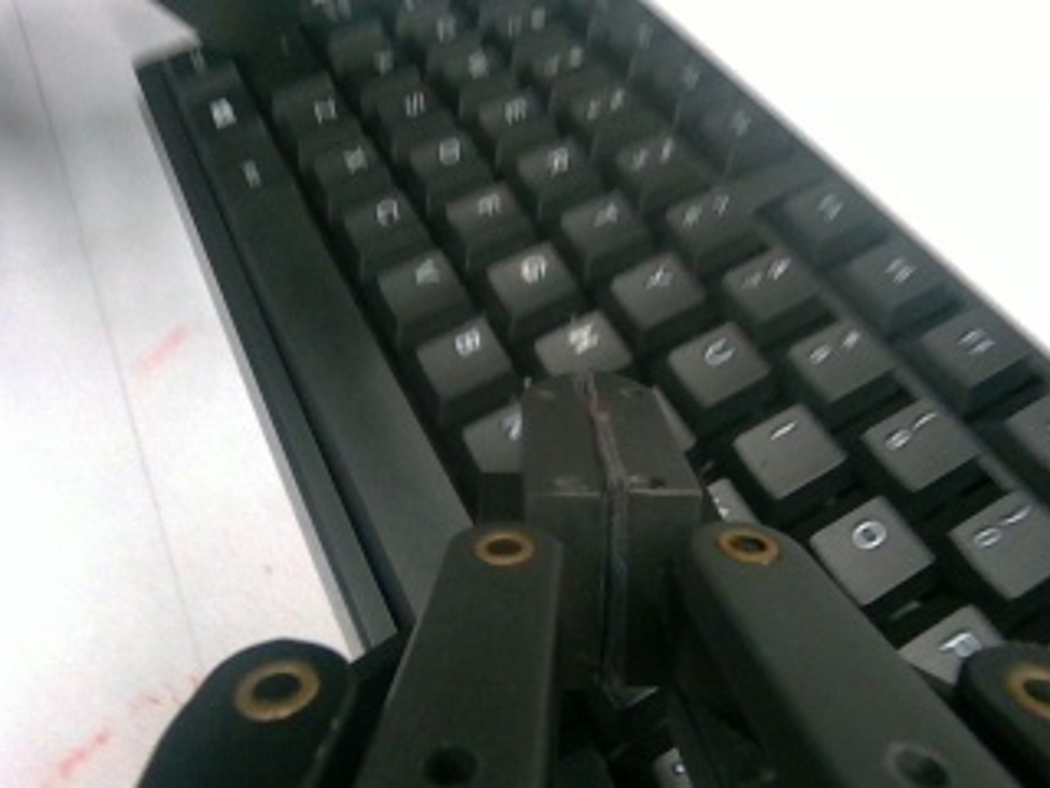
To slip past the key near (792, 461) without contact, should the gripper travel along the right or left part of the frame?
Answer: left
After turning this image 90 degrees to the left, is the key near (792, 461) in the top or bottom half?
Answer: top
